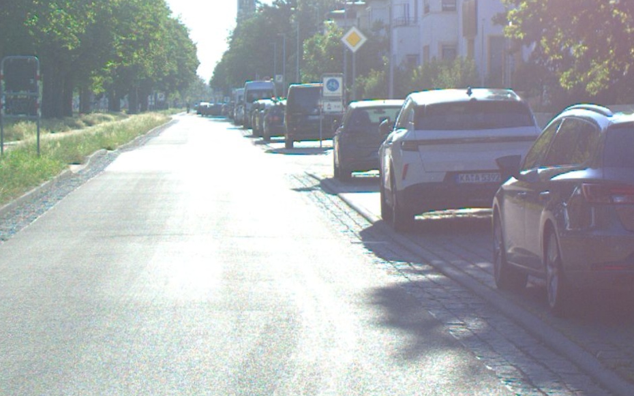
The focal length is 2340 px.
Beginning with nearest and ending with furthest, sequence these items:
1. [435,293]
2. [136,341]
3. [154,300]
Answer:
[136,341] < [154,300] < [435,293]

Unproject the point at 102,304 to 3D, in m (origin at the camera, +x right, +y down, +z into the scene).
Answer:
(-1.50, 0.74, 16.30)

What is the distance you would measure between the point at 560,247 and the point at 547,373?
3.50m

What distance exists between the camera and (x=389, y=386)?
12.1m

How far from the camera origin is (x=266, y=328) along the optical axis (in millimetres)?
14834

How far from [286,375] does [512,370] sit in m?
1.32

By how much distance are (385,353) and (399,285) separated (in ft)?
16.4

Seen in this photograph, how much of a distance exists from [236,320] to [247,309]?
84 centimetres

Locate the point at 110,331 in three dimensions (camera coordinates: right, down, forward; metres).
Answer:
(-1.28, 0.82, 14.43)

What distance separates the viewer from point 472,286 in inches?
740

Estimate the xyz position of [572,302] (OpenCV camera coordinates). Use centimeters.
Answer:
(171, 70, 1573)

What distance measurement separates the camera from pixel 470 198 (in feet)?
87.0

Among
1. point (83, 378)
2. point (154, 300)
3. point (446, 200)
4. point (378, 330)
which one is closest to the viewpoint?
point (83, 378)

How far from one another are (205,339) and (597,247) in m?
2.76

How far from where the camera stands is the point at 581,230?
1548 cm

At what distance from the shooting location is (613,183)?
15108 millimetres

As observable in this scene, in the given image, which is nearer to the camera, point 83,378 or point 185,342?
point 83,378

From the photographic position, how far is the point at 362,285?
18.6 m

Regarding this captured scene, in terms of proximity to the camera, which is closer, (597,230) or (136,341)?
(136,341)

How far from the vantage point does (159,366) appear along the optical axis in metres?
12.7

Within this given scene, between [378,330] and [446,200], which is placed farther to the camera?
[446,200]

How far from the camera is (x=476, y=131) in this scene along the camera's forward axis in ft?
86.9

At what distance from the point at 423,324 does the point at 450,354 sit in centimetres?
174
